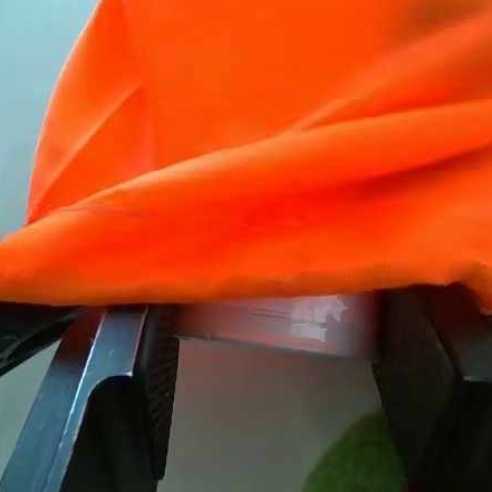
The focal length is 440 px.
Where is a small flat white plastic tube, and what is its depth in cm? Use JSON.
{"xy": [279, 322], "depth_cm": 7.3}
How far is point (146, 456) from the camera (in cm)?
6.8
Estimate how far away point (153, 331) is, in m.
0.067
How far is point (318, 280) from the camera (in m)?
0.064
